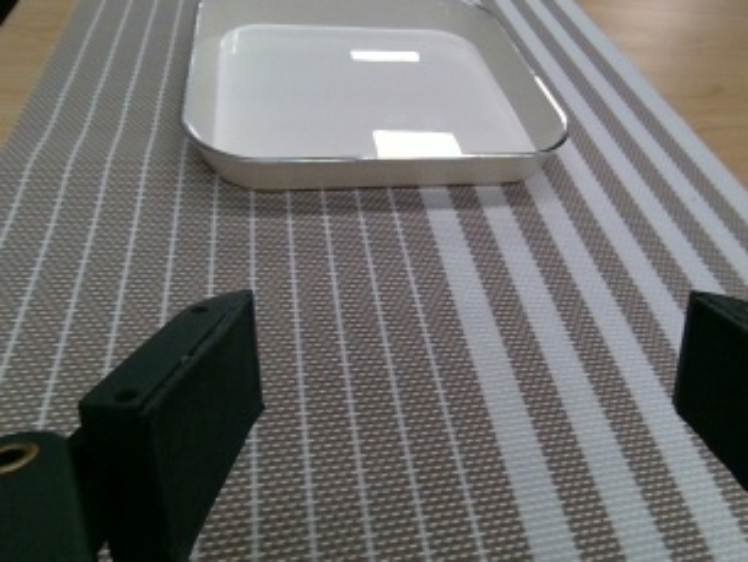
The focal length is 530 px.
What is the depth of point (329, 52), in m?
0.269
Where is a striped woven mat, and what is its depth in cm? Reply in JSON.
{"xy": [418, 364], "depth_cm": 15.6}
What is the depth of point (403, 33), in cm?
29.7
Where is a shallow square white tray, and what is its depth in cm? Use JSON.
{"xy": [376, 99], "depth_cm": 24.7}
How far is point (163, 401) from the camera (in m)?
0.064
